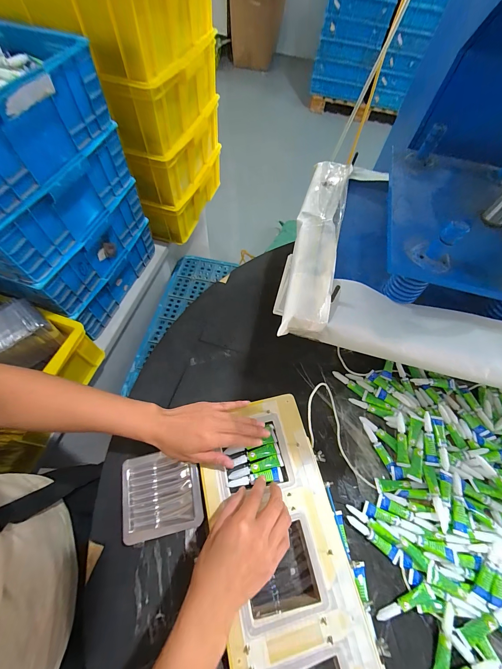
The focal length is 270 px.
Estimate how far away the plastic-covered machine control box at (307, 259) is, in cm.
46.6
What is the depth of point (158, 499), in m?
0.379
